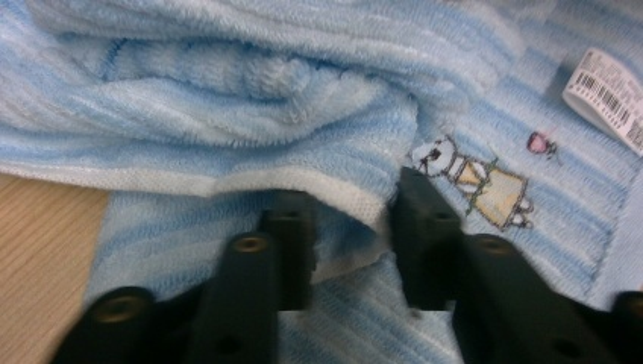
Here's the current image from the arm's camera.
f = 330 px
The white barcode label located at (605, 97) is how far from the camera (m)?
About 0.130 m.
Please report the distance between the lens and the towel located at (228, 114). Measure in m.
0.091 m or so.
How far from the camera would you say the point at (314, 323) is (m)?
That's 0.104 m.
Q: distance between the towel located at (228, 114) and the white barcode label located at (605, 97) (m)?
Estimated: 0.145 m.
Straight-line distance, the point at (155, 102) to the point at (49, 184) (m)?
Somewhere around 0.044 m.
